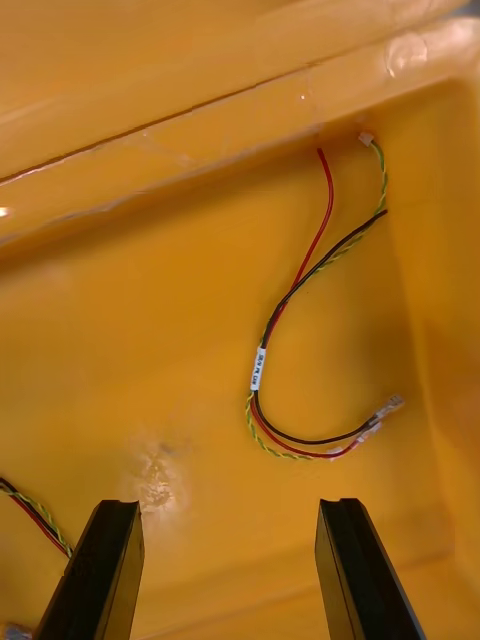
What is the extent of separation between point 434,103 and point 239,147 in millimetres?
70

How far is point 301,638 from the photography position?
25.4 cm

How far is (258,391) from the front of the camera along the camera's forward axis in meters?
0.21

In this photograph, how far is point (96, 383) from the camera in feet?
0.68

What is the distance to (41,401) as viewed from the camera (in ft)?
0.68

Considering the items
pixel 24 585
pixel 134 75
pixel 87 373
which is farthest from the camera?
pixel 24 585

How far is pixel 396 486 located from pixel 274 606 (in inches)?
4.73

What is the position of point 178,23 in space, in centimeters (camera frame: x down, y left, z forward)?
(-11.8, 2.1, 15.6)

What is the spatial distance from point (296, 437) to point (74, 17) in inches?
8.74

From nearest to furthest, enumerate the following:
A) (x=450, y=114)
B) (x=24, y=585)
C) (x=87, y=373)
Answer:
(x=450, y=114), (x=87, y=373), (x=24, y=585)

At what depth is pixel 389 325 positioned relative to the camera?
20.6 centimetres

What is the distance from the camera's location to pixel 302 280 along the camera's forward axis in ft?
0.64

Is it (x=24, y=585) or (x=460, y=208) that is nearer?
(x=460, y=208)

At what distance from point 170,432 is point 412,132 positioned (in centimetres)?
18.3

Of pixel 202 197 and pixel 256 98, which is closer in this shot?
pixel 256 98

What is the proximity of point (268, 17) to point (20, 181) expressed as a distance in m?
0.08

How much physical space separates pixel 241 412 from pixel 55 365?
101 millimetres

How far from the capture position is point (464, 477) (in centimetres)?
21.1

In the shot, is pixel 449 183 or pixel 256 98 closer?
pixel 256 98

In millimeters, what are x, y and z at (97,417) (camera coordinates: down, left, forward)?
(53, 72, 213)

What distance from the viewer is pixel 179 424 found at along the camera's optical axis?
217mm

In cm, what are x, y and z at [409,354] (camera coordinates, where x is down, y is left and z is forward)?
(1.9, -9.6, 21.2)

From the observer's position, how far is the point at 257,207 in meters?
0.18
